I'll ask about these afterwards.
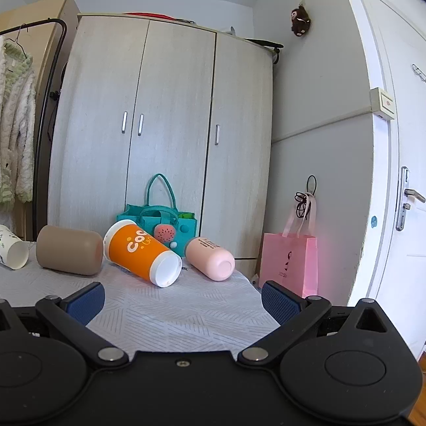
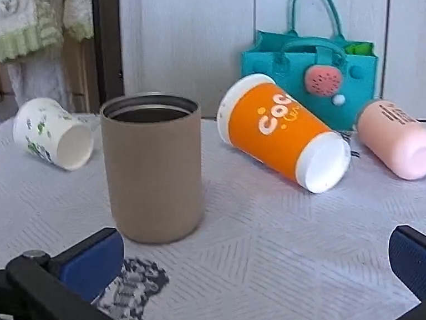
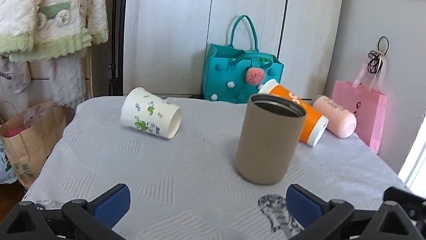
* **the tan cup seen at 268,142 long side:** 11.6 centimetres
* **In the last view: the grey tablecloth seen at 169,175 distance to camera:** 31.0 centimetres
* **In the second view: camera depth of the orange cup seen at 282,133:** 40.3 centimetres
